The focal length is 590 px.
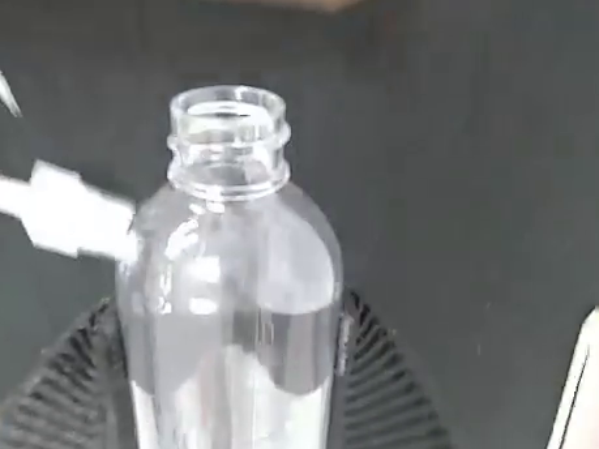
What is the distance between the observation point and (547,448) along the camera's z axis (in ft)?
1.001

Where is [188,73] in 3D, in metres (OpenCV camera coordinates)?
(-0.042, -0.058, 0.225)

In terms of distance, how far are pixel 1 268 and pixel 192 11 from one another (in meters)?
0.123

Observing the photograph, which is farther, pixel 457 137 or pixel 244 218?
pixel 457 137

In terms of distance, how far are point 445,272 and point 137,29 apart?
16.7cm

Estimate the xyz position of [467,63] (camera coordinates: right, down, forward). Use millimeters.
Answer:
(70, -67, 255)

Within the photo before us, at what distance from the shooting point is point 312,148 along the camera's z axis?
0.802 ft

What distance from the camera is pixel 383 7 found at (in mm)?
240

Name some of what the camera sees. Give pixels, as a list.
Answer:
- clear plastic bottle (229, 214)

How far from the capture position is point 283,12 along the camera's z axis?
0.753 feet

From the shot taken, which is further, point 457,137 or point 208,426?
point 457,137

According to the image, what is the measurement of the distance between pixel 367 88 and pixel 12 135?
0.139 m

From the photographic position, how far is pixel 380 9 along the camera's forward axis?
0.787 feet

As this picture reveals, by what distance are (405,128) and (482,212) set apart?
5.4cm

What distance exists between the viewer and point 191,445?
0.117 meters

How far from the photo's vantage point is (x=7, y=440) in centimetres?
8.6

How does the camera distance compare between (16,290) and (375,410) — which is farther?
(16,290)

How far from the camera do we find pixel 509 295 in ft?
0.935
